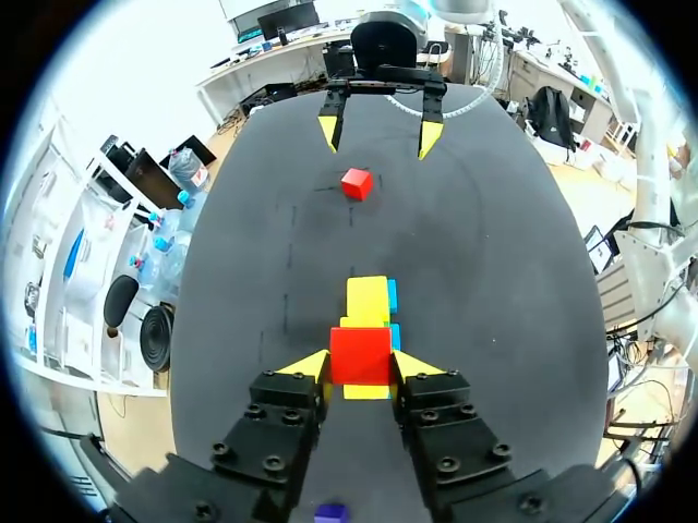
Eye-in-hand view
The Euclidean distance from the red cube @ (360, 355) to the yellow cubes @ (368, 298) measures 6 cm.
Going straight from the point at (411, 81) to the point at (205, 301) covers 40 cm.
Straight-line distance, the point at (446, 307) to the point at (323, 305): 14 cm.
